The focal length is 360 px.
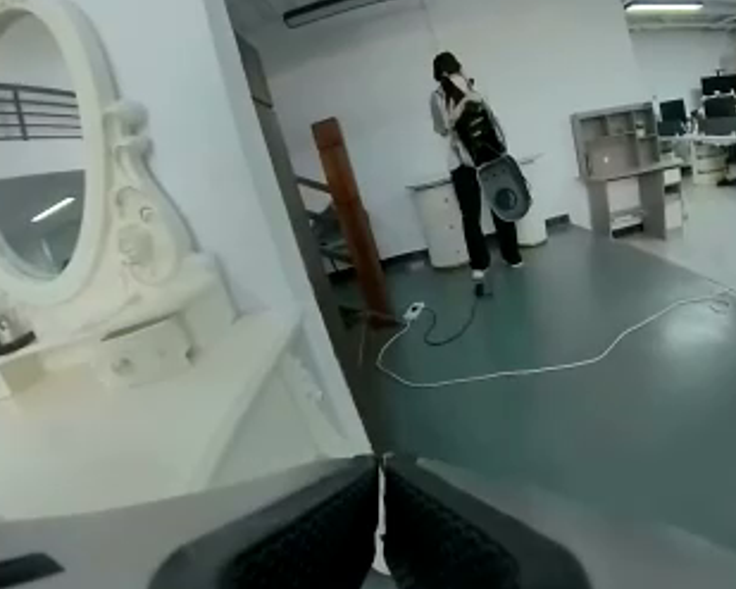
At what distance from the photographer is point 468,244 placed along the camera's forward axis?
94.69 inches

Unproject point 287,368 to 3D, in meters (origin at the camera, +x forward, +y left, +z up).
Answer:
(0.525, 0.120, -0.110)

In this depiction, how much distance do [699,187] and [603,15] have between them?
2.638 m

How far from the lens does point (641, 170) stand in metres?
2.616

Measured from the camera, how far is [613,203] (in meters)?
2.830

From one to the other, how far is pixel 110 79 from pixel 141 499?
646 millimetres

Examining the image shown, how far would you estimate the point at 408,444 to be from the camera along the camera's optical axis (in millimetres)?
1239

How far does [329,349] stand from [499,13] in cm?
338.9

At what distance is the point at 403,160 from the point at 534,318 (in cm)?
184.0

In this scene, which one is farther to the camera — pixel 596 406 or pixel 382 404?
pixel 382 404

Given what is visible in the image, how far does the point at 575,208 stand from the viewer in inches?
120.56

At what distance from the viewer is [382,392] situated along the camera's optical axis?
1570mm

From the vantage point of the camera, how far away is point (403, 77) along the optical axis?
8.996 feet

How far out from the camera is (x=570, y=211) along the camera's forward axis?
307.2cm

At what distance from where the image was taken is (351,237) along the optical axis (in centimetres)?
199.1

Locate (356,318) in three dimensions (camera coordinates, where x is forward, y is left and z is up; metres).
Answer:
(2.218, 0.074, -0.149)

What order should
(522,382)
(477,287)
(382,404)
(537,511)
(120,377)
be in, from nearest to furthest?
(537,511) < (120,377) < (522,382) < (382,404) < (477,287)

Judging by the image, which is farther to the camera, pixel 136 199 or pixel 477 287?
pixel 477 287

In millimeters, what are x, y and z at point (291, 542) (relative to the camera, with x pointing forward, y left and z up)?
(72, 17, -56)

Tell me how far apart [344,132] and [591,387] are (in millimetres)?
2655

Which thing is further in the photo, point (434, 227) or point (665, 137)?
point (665, 137)

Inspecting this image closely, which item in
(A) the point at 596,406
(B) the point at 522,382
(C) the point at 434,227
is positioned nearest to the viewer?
(A) the point at 596,406

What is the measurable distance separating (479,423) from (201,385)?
106.6 centimetres
